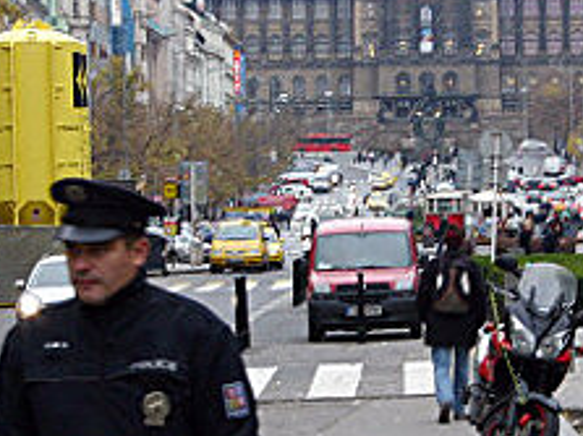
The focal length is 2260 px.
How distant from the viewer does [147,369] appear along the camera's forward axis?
18.7 ft

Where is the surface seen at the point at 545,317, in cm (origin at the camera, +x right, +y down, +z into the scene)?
(168, 66, 1495)

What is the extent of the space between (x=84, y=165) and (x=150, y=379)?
35451mm

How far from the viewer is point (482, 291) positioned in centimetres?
1776

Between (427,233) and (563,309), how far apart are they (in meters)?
57.9

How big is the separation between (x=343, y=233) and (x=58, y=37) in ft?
29.2

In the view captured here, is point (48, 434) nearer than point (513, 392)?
Yes

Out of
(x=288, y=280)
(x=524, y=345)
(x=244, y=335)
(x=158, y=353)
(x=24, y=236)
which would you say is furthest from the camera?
(x=288, y=280)

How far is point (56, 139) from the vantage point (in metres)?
39.7

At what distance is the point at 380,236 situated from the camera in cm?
3311

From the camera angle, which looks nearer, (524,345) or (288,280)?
(524,345)

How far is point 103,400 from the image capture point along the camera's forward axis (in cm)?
571

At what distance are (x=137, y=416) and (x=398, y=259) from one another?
2711 centimetres

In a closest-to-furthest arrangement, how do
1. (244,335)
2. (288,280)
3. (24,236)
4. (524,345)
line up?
(524,345) < (244,335) < (24,236) < (288,280)

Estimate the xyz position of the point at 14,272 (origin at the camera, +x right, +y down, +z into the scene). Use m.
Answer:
(-5.64, 1.12, 46.12)

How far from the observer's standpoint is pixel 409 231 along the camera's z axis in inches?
1312

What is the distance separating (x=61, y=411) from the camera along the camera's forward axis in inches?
226

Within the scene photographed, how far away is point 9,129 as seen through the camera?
39.9m

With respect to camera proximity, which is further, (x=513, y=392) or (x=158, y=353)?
(x=513, y=392)

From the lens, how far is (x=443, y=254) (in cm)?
1809

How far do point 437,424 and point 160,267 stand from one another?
45633 mm

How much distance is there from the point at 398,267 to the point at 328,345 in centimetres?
212

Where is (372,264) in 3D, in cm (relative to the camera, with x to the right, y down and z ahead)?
(117, 68, 3258)
